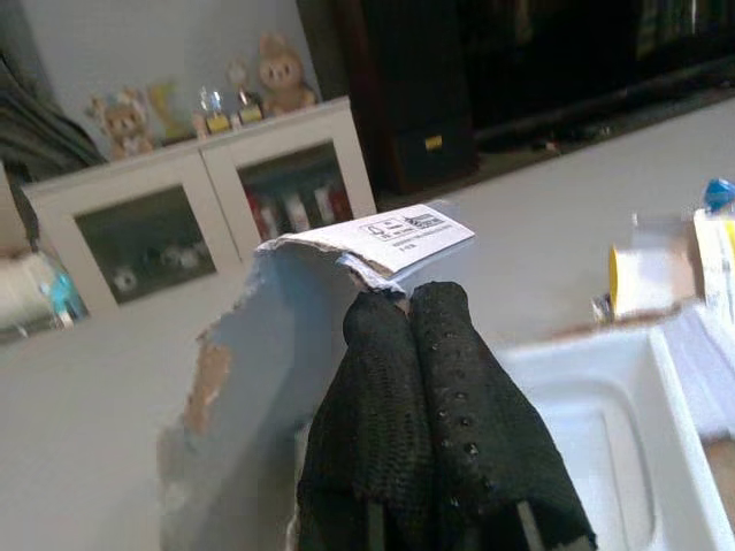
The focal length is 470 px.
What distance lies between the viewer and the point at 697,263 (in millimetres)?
220

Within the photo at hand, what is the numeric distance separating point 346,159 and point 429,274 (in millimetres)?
1026

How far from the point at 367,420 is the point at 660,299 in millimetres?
212

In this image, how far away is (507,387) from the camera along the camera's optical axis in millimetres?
68

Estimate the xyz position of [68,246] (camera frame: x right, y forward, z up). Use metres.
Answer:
(-0.637, 0.998, 0.061)

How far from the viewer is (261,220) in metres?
1.11

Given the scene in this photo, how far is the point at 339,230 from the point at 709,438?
0.499 feet

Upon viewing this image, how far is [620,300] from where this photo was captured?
0.24m

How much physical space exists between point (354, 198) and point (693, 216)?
3.060 feet

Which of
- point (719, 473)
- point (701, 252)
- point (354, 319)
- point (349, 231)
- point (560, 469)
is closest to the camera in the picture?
point (560, 469)

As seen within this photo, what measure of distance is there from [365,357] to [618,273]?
0.728 ft

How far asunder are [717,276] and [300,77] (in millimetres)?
1268

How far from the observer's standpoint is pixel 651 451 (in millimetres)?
155

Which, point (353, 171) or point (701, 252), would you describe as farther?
point (353, 171)

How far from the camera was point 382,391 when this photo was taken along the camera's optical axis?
0.212ft

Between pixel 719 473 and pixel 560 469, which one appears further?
pixel 719 473

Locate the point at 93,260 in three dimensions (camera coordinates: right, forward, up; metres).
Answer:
(-0.596, 1.019, 0.033)

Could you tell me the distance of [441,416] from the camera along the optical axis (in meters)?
0.06

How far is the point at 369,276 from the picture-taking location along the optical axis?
0.339 feet

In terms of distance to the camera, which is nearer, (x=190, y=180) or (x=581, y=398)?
(x=581, y=398)

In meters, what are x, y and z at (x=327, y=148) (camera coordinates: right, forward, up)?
(-0.095, 1.096, 0.296)

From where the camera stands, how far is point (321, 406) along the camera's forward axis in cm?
7.2

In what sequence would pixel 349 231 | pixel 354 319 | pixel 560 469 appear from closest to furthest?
pixel 560 469 < pixel 354 319 < pixel 349 231
